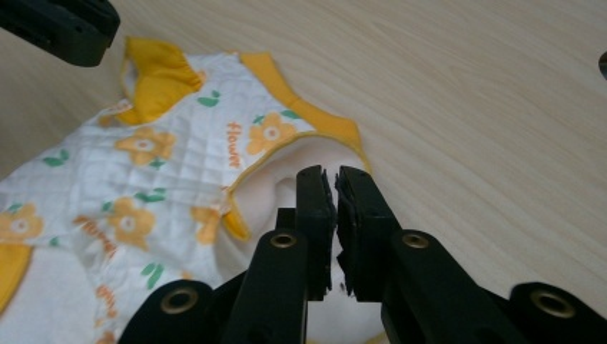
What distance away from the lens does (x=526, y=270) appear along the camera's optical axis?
16.8 centimetres

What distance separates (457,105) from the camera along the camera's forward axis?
0.720 feet

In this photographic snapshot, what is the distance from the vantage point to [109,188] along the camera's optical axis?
0.547 feet

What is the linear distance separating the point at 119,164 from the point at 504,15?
0.311 meters

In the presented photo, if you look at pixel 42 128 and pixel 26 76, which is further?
pixel 26 76

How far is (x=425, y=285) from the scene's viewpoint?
2.18 inches

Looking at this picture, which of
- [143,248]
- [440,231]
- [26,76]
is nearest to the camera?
[143,248]

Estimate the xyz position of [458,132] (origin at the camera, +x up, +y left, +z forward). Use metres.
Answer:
(0.026, -0.105, 0.210)

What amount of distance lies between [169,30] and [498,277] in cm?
30.2

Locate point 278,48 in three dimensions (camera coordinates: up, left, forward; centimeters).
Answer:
(10.0, 2.0, 25.2)

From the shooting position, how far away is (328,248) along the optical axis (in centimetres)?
7.7

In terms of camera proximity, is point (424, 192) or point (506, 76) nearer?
point (424, 192)

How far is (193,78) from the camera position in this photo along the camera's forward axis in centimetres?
21.2

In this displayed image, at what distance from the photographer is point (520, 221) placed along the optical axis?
0.180m

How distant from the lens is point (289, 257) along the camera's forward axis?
0.210ft

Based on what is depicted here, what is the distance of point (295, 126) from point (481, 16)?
19.9 cm

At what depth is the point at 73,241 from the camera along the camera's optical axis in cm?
16.4

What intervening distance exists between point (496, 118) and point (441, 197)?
0.246 feet

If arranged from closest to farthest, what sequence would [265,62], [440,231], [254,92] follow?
[440,231] < [254,92] < [265,62]

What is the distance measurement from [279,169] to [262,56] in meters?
0.095

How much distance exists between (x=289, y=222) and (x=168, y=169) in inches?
4.53

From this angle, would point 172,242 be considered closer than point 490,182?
Yes

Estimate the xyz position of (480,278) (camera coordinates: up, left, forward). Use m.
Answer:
(-0.058, -0.096, 0.168)
